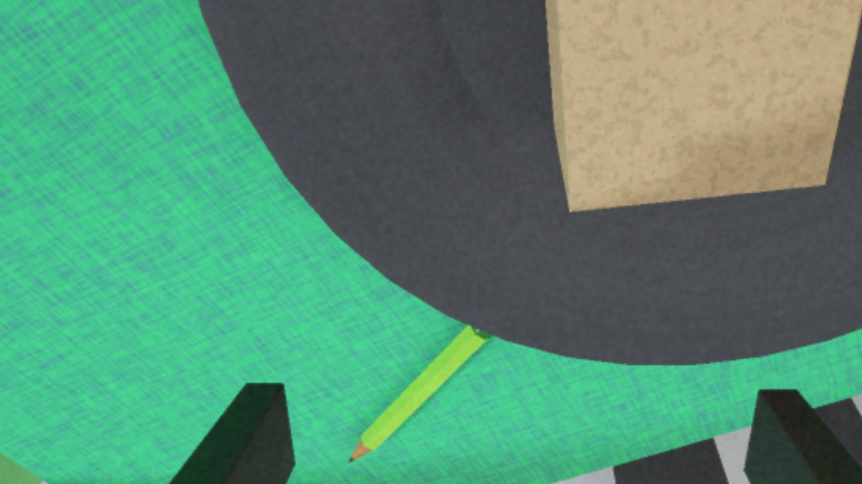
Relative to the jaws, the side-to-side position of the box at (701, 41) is 3 cm right.
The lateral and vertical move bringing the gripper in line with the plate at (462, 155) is 2 cm left and 3 cm up.
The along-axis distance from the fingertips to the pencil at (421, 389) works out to 11 cm.
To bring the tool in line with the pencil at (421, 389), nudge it left.
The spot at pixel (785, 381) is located 18 cm from the end effector's fingertips.
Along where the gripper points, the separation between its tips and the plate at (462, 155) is 9 cm.
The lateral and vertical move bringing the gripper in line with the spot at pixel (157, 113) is 10 cm left and 4 cm up.
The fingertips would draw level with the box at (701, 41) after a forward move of 3 cm.
